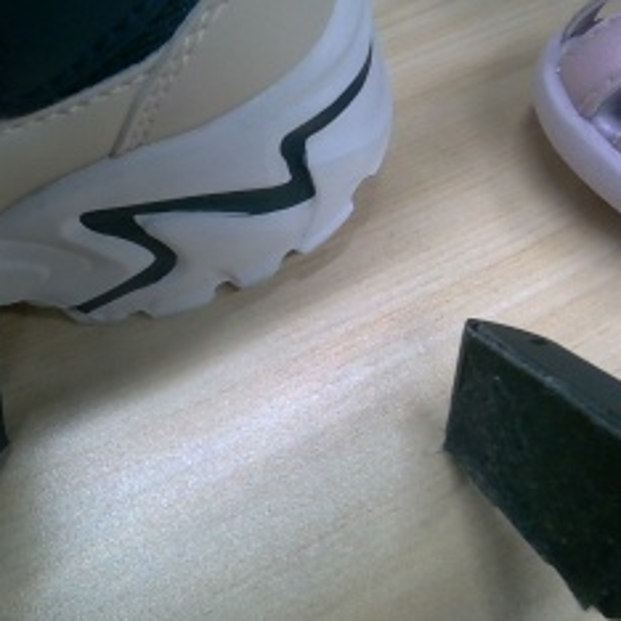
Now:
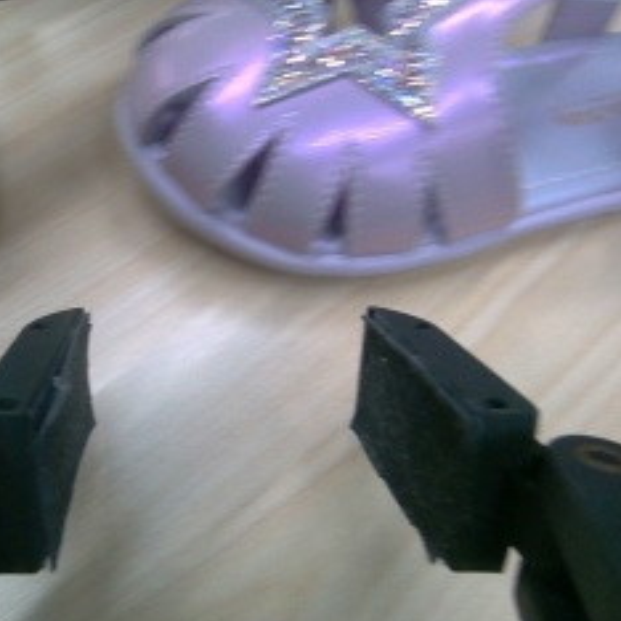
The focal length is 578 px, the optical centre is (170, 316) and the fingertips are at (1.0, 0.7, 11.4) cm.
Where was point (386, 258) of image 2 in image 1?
out of view
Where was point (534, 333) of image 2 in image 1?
out of view
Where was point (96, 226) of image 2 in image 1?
[482, 207]
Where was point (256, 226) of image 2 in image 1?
out of view
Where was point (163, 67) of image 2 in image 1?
out of view
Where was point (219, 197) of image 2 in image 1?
out of view
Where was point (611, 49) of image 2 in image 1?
out of view
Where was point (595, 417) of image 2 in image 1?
out of view
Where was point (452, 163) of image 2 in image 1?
out of view
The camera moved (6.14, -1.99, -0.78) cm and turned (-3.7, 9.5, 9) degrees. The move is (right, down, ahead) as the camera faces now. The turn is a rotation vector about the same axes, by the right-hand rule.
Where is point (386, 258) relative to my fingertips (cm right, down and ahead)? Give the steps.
In image 1: out of view, so can't triangulate
Depth by eye ≈ 12.9 cm
Right of the camera = (x - centre x) · depth / focal length = (386 - 170) · 12.9 / 578 = 4.8 cm
Down from the camera = (y - centre y) · depth / focal length = (258 - 316) · 12.9 / 578 = -1.3 cm
From the fingertips = (right, down, depth) - fingertips = (4.8, -1.3, 12.9) - (1.0, 0.7, 11.4) = (3.8, -2.0, 1.5) cm
Is that point where the fingertips would close? no
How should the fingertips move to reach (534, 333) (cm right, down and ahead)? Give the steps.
In image 1: out of view, so can't triangulate
Depth by eye ≈ 13.3 cm
Right of the camera = (x - centre x) · depth / focal length = (534 - 170) · 13.3 / 578 = 8.4 cm
Down from the camera = (y - centre y) · depth / focal length = (333 - 316) · 13.3 / 578 = 0.4 cm
From the fingertips = (right, down, depth) - fingertips = (8.4, 0.4, 13.3) - (1.0, 0.7, 11.4) = (7.4, -0.3, 1.9) cm
Is that point where the fingertips would close? no
